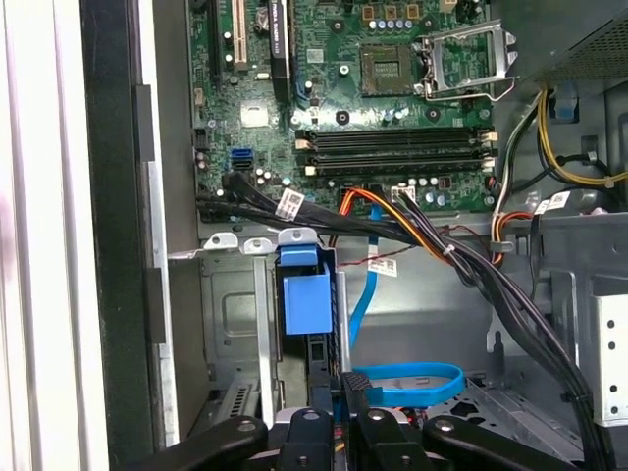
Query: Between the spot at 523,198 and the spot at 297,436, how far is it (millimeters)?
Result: 309 mm
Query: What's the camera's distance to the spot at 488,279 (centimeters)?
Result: 25.0 cm
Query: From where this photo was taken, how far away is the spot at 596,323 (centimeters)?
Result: 17.8 cm
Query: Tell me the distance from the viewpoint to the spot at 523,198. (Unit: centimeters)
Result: 33.3 cm
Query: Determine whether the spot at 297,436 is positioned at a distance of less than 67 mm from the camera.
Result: nope
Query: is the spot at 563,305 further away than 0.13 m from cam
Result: yep
